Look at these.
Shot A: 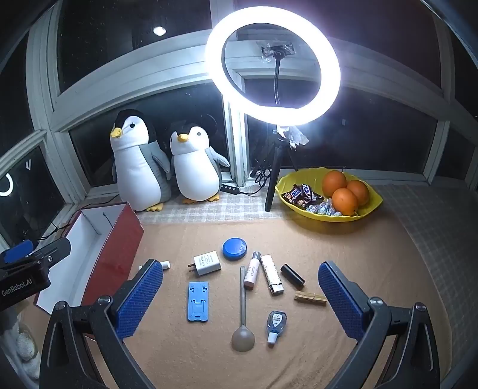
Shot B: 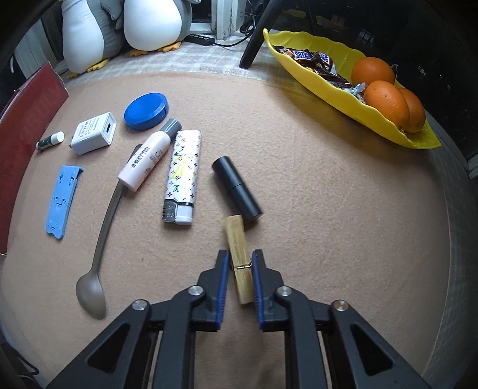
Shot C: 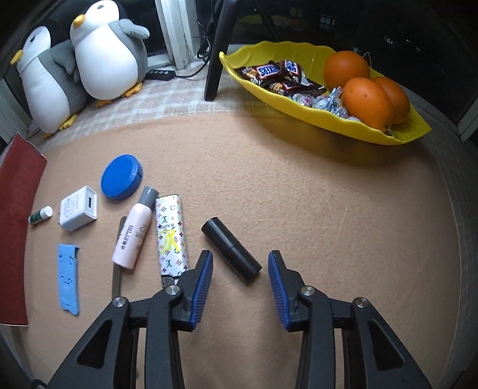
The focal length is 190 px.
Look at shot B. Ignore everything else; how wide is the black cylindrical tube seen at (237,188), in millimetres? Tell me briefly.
roughly 16 mm

